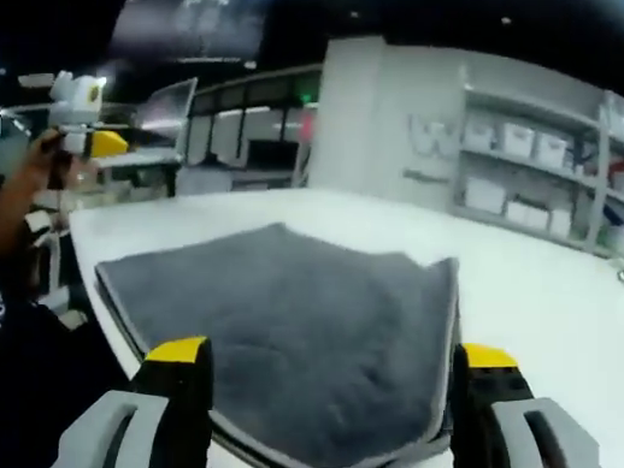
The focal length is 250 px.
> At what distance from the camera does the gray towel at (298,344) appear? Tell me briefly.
In camera coordinates, the gray towel at (298,344) has a depth of 17.5 centimeters.
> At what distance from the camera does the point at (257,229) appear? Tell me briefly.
In camera coordinates, the point at (257,229) has a depth of 44.9 centimeters.
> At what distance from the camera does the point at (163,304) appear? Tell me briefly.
In camera coordinates, the point at (163,304) has a depth of 19.5 centimeters.
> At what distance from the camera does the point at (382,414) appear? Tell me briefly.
In camera coordinates, the point at (382,414) has a depth of 11.6 centimeters.
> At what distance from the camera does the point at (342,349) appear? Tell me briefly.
In camera coordinates, the point at (342,349) has a depth of 17.0 centimeters.
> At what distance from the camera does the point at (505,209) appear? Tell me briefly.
In camera coordinates, the point at (505,209) has a depth of 188.7 centimeters.
